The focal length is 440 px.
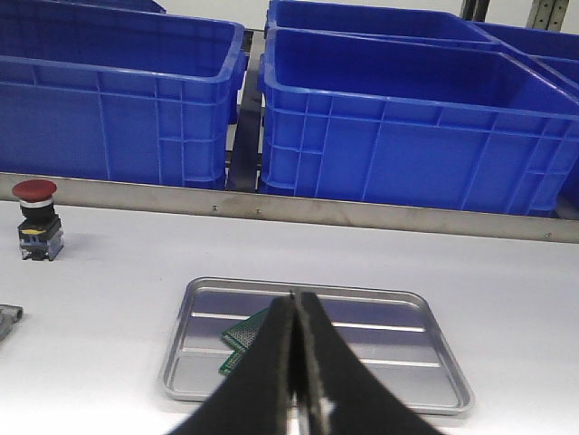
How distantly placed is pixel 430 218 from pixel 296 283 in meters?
0.240

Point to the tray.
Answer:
(389, 349)

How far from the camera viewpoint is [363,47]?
31.27 inches

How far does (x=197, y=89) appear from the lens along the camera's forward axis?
0.510 m

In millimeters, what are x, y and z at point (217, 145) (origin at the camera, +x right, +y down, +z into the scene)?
(-89, -79, 571)

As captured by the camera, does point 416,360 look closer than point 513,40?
Yes

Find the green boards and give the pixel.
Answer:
(246, 333)

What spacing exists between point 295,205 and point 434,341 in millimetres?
256

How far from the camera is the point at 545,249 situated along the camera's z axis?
1.960 ft

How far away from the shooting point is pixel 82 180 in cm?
56.8

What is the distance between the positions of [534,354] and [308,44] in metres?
0.597

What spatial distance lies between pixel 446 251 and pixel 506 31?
806mm

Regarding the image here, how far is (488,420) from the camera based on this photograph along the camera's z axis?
0.333 m

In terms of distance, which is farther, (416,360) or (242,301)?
(242,301)

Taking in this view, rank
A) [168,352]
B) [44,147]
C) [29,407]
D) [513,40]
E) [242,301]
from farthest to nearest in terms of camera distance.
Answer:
[513,40] → [44,147] → [242,301] → [168,352] → [29,407]

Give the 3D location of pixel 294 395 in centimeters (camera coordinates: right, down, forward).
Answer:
(0.2, 4.0, 9.4)

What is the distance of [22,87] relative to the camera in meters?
0.509

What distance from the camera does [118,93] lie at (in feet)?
1.682

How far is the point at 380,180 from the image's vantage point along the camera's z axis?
58.5cm
